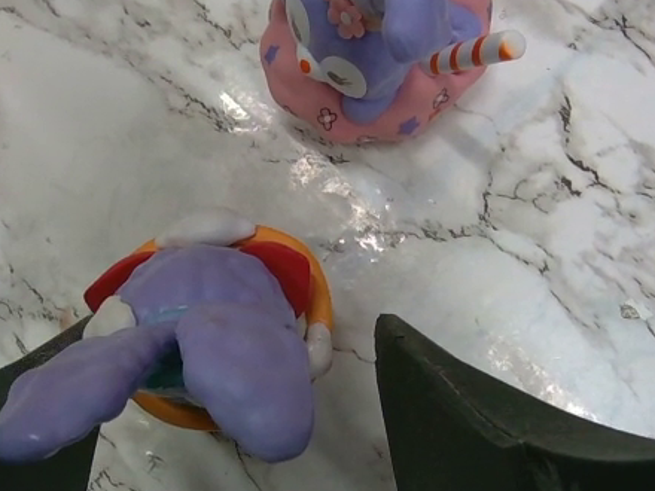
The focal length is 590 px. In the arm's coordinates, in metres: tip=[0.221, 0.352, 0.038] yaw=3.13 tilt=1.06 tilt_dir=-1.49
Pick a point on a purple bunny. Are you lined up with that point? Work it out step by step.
Purple bunny: pixel (371, 12)
Where the gripper would land if it went straight down: (240, 331)
Gap right in the image ≈ 0.035 m
Gap up in the image ≈ 0.060 m
Image right, in the arm's axes = (cos(yaw), sin(yaw)) = (cos(3.13), sin(3.13)) = (-1.000, 0.012)
Image up, in the arm's axes = (-sin(yaw), cos(yaw)) = (-0.012, -1.000)
Move = gap right × image right + gap up × image up = 0.035 × (-1.000, 0.012) + 0.060 × (-0.012, -1.000) = (-0.036, -0.060) m
New position = tip + move = (0.221, 0.352) + (-0.036, -0.060) = (0.185, 0.292) m
Distance to move = √((-0.036)² + (-0.060)²) = 0.070 m
Lined up (within 0.02 m)? 0.070 ≥ 0.02, so no
